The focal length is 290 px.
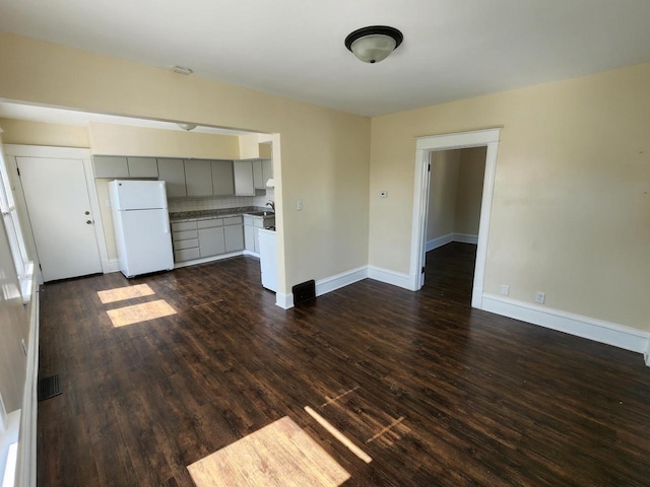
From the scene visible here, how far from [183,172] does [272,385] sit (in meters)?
4.59

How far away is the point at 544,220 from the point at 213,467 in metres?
3.53

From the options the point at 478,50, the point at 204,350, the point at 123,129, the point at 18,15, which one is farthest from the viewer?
the point at 123,129

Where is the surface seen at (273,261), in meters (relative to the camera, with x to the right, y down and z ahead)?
(-0.70, 0.24, 3.96)

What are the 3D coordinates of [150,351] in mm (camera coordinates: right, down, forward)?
(-1651, 1025, 2736)

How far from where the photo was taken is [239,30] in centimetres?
179

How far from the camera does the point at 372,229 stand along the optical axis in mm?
4594

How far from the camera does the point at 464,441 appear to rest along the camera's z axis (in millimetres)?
1765

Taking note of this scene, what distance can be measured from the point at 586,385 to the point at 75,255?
6736 mm

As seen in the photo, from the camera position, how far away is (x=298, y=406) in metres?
2.07

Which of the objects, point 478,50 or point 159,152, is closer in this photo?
point 478,50

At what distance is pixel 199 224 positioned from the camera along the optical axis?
560 centimetres

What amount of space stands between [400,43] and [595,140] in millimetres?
2117

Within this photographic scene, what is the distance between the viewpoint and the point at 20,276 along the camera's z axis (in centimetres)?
333

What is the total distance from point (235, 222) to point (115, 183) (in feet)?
7.05

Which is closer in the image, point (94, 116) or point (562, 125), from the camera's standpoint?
point (562, 125)

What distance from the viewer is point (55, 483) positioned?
1524 millimetres

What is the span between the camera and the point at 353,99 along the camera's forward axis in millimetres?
3303

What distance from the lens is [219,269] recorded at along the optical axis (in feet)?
17.6

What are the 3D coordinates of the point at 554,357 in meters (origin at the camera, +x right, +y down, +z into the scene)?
(2.06, 1.03, 2.59)

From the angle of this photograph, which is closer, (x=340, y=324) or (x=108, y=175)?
(x=340, y=324)

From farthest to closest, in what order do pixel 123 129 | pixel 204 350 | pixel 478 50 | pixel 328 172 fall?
pixel 123 129 → pixel 328 172 → pixel 204 350 → pixel 478 50

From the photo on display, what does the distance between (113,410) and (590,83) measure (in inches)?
185
